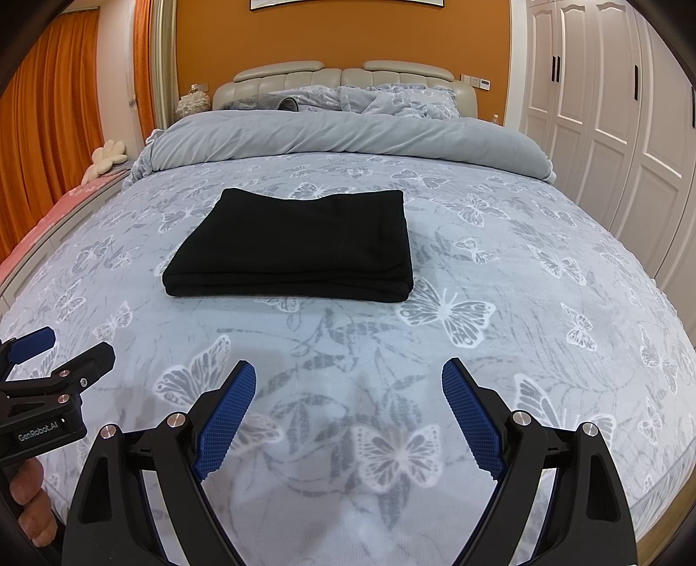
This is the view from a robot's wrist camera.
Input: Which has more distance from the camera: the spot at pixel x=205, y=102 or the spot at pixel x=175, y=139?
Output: The spot at pixel x=205, y=102
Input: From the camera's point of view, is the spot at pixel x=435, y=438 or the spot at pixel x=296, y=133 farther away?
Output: The spot at pixel x=296, y=133
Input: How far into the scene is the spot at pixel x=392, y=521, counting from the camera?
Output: About 5.4 in
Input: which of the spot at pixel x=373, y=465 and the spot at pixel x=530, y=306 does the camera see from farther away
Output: The spot at pixel x=530, y=306
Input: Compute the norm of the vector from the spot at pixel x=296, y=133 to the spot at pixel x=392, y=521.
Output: About 41.0 in
